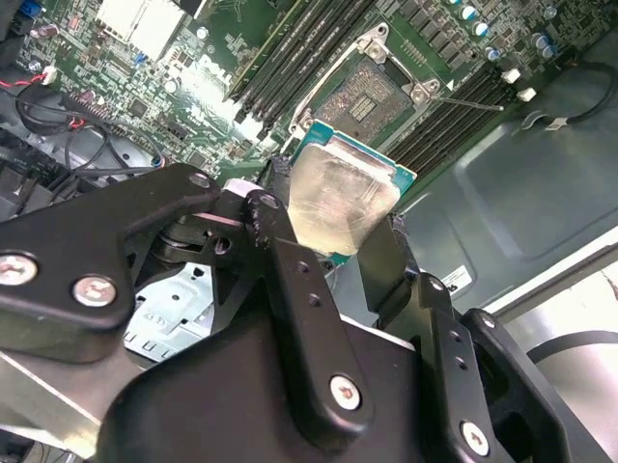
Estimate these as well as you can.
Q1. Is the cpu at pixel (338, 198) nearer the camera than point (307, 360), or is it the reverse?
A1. point (307, 360)

